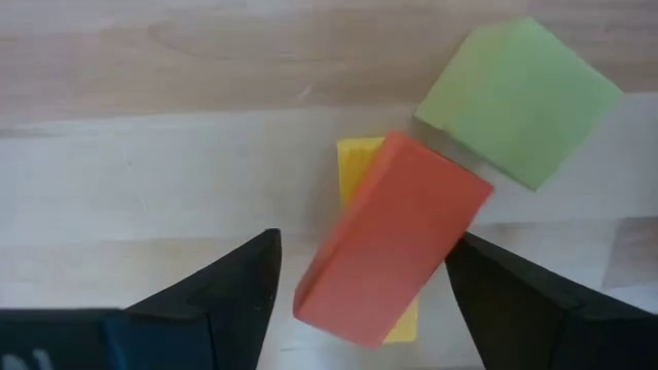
> To have a horizontal scan of the image reach the light green cube near column 519, row 99 only after the yellow block near column 357, row 149, should it begin at the left or right edge?
left
> If you stood where the camera is, facing the same way, which way, right or left, would you turn your head to look straight at the light green cube near column 519, row 99?
right
